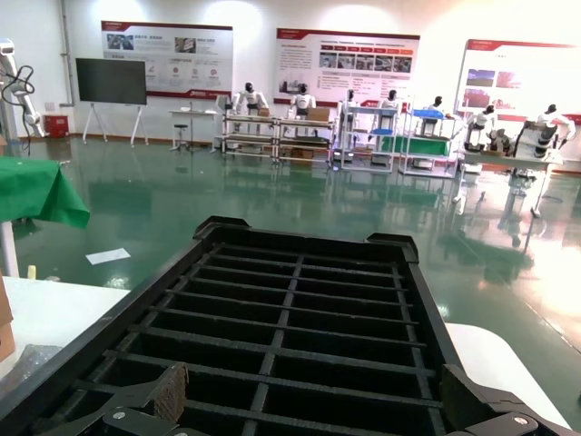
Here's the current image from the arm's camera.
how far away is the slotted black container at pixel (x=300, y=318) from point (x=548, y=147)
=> Somewhere around 5.64 metres.
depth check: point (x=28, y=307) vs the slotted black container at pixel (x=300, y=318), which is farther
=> Point (x=28, y=307) sits farther back.
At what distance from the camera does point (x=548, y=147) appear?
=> Estimated at 4.74 metres.
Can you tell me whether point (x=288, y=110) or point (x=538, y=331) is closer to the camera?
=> Pretty sure it's point (x=538, y=331).
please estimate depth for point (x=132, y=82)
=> About 7.45 metres.
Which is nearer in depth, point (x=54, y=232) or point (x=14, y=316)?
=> Point (x=14, y=316) is the nearer one.
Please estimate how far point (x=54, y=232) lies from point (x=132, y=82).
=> Straight line: 5.62 metres.
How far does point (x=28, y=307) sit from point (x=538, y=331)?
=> approx 2.46 metres
